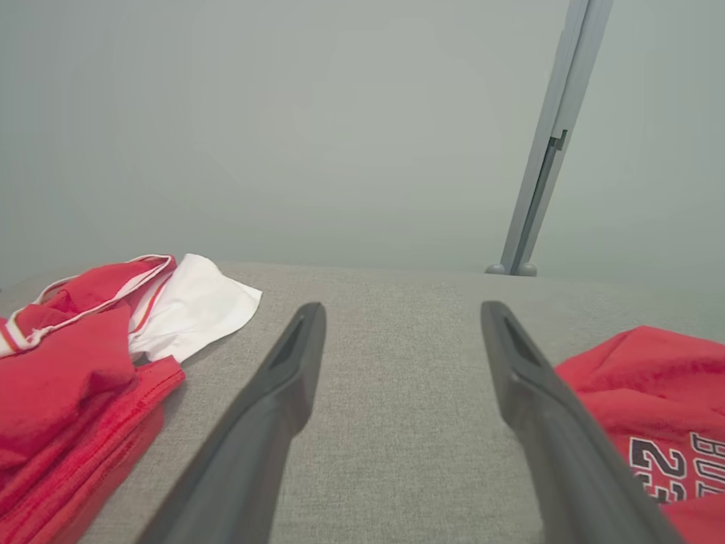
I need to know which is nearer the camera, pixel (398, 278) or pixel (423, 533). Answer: The closer one is pixel (423, 533).
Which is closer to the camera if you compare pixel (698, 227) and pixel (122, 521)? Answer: That's pixel (122, 521).
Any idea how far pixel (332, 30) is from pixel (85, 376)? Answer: That's roughly 22.0 inches.
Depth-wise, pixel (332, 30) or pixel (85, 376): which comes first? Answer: Pixel (85, 376) is nearer the lens.
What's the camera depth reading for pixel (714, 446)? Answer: 7.5 inches, roughly.
